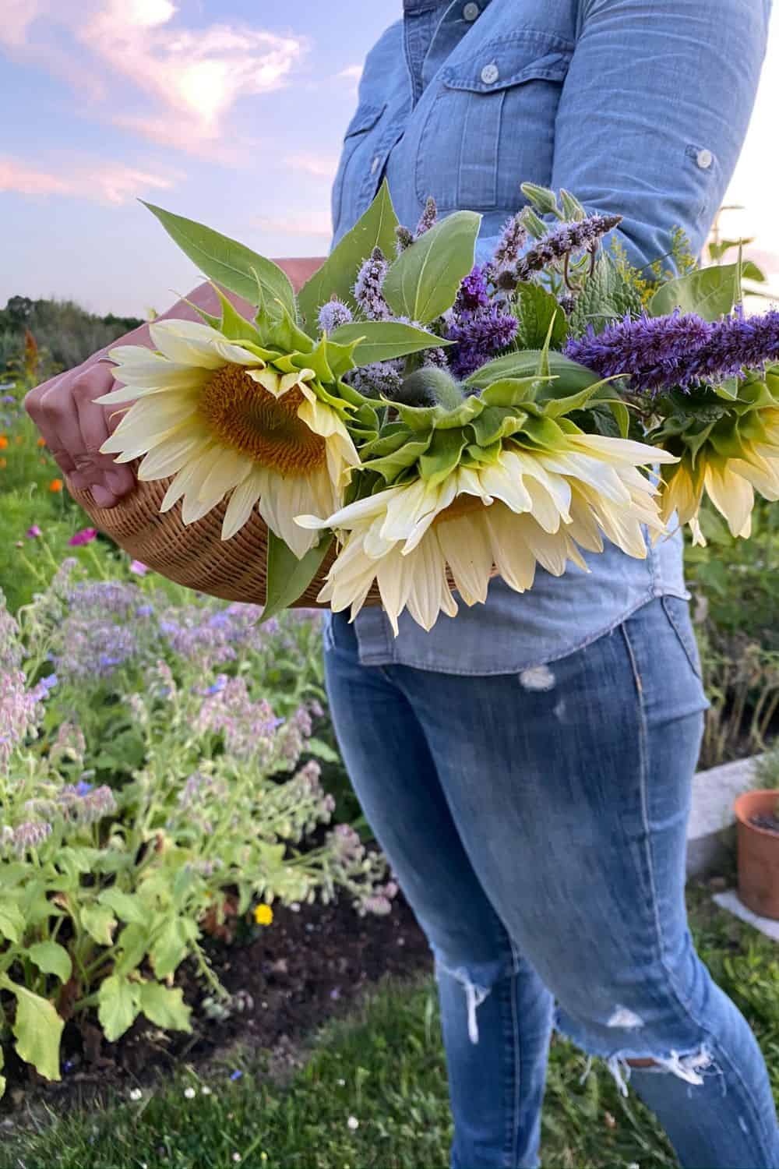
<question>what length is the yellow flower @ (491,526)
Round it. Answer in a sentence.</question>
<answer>At its longest, the yellow flower @ (491,526) measures roughly 18cm.</answer>
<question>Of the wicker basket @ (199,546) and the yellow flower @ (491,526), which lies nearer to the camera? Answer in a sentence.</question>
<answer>The wicker basket @ (199,546) and the yellow flower @ (491,526) differ in depth, and the closer of them is the yellow flower.</answer>
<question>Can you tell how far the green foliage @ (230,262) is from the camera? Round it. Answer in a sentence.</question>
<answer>As far as I can tell, the green foliage @ (230,262) is 70cm from the camera.</answer>
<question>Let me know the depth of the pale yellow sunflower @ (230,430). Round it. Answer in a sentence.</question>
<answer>The distance between the lens and the pale yellow sunflower @ (230,430) is 72cm.</answer>
